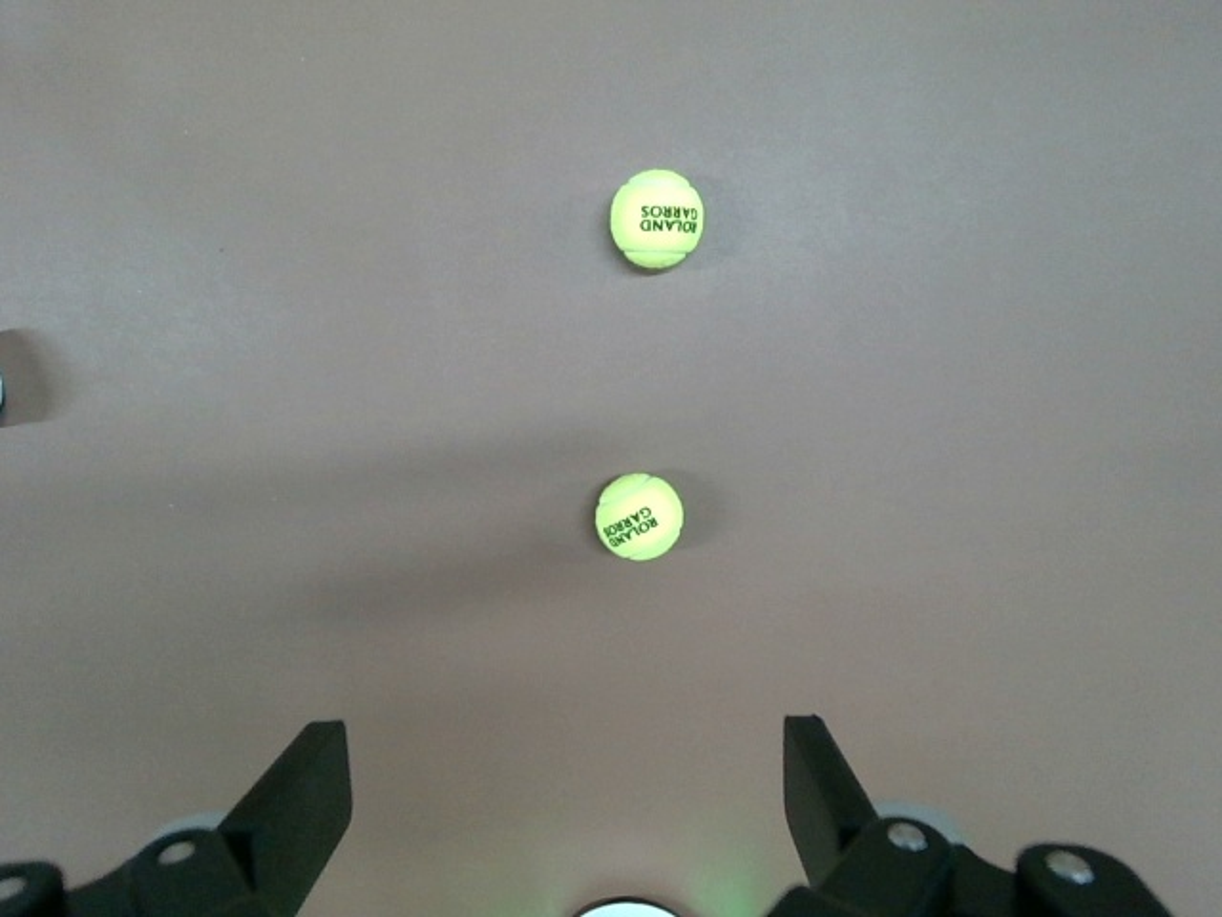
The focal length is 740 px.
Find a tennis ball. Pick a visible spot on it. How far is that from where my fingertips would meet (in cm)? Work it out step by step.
Where the fingertips would meet: at (566, 730), depth ≈ 16.4 cm
Tennis ball: at (655, 209), depth ≈ 51.0 cm
Forward = object depth - fingertip depth = 51.0 - 16.4 = 34.6 cm
Right of the fingertips ≈ 3.9 cm
Down from the fingertips ≈ -23.4 cm
Distance = sqrt(forward^2 + right^2 + down^2) = sqrt(34.6^2 + 3.9^2 + (-23.4)^2) = 42.0 cm
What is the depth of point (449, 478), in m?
0.61
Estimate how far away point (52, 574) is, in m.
0.63
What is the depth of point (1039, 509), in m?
0.61
